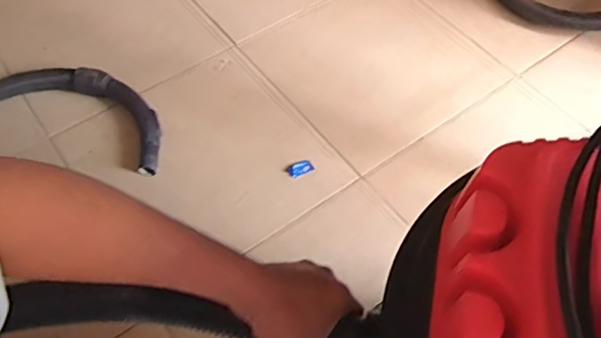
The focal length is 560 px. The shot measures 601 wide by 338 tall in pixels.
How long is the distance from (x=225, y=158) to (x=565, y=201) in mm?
727

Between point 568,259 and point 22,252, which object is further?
point 22,252

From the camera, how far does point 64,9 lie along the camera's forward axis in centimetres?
123.4

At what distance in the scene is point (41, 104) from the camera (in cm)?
104.4

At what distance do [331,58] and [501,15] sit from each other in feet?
1.376

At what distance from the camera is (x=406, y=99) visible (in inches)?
41.83

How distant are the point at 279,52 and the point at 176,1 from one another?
294 millimetres

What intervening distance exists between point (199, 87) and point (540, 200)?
0.841 m

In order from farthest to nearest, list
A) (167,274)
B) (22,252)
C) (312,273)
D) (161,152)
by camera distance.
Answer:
(161,152) → (312,273) → (167,274) → (22,252)

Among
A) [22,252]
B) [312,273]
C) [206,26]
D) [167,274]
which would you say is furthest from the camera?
[206,26]

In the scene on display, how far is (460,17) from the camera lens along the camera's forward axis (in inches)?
48.33

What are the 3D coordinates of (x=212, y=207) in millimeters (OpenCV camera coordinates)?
(-147, 64, 929)

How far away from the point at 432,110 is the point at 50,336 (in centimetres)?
74.0

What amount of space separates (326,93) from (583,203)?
80.2 centimetres

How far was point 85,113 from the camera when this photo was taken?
102.8cm

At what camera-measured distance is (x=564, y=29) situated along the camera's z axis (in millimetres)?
1177

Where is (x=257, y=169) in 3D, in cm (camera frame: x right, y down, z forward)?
(-7.4, 0.1, 95.8)

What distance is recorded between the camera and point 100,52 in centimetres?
117.4

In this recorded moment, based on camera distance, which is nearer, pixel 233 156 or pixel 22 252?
pixel 22 252

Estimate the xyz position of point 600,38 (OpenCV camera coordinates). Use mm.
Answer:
(608, -264, 1127)

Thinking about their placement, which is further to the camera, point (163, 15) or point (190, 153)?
point (163, 15)

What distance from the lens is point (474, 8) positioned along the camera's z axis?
1.250m

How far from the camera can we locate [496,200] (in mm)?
323
